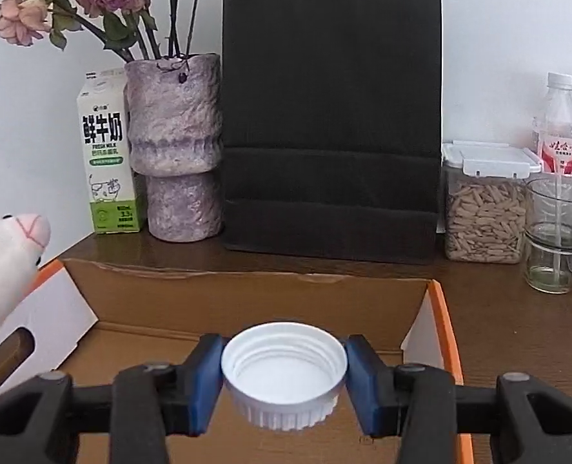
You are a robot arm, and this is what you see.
### Camera distance of the milk carton at (107, 153)?
24.9 inches

### Find the distance between the surface at (188, 252) and the camera.
24.0 inches

### Could you figure out which of the seed jar at (484, 205) and the cardboard box at (252, 301) is farther away?
the seed jar

### I want to know how far the cardboard box at (252, 301) is from the black paper bag at (333, 115).
9.6 inches

### Guess how far the white plastic cap at (284, 372) is from the lens.
4.9 inches

### Which has the larger distance to the camera, the surface at (74, 190) or the black paper bag at (333, 115)?
the surface at (74, 190)

